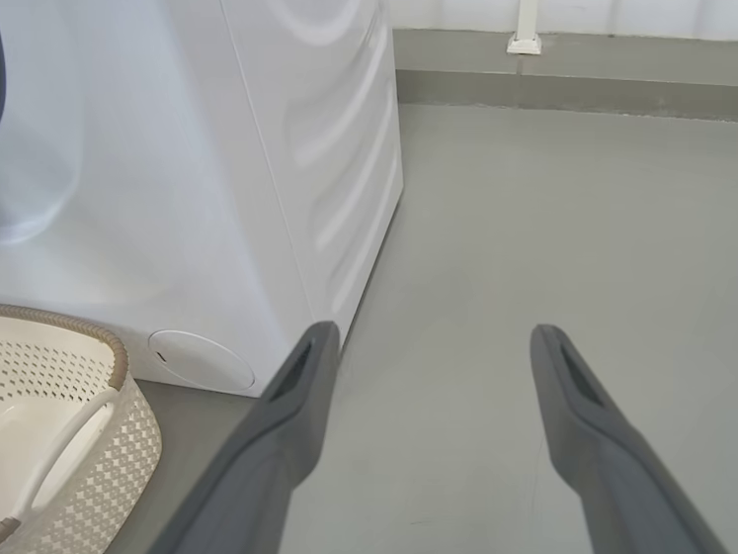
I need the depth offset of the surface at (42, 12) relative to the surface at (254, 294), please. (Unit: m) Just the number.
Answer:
-0.111
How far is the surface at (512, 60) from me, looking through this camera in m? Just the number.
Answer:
0.912
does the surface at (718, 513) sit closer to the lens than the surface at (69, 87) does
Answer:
no
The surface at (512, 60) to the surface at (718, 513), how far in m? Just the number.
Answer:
0.827
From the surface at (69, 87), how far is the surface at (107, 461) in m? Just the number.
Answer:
0.295
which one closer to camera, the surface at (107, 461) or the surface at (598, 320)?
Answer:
surface at (107, 461)
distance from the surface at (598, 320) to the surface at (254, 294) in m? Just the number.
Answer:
0.380
